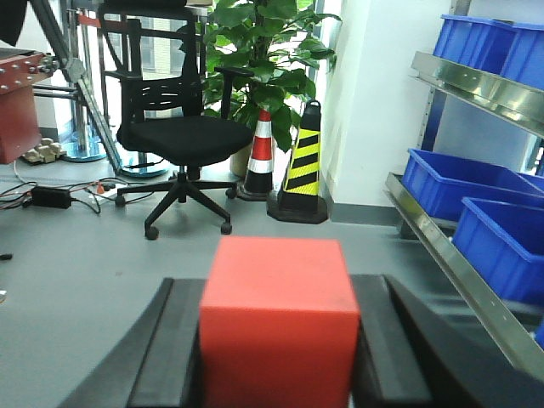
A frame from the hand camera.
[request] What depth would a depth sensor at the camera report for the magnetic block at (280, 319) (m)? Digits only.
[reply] 0.08
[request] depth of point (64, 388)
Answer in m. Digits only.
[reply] 1.22
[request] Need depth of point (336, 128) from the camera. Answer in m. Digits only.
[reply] 2.28
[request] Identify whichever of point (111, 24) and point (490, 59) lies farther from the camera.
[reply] point (111, 24)
